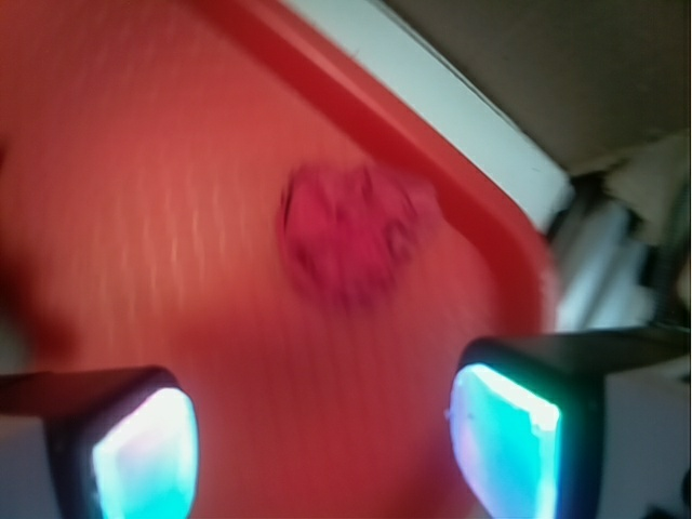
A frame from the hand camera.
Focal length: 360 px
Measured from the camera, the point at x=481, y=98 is 6.3 inches away.
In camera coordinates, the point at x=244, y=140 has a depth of 5.0 inches.
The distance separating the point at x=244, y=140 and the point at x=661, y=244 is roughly 7.6 inches.
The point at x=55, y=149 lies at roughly 4.4 inches from the camera.
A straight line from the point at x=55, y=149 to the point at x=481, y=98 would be 6.8 inches long.
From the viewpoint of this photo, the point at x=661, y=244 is 6.1 inches away.
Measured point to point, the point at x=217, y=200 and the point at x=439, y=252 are 3.4 inches apart.
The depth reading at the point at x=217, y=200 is 4.9 inches.
